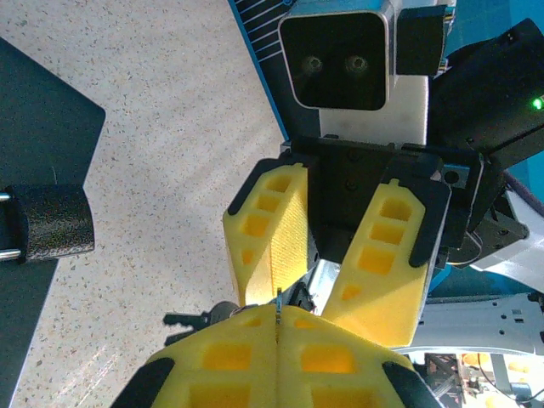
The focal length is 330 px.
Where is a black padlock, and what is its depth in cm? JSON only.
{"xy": [48, 217], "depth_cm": 13.4}
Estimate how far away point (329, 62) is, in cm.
13.3
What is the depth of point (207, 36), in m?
0.509
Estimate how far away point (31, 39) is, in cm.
27.7
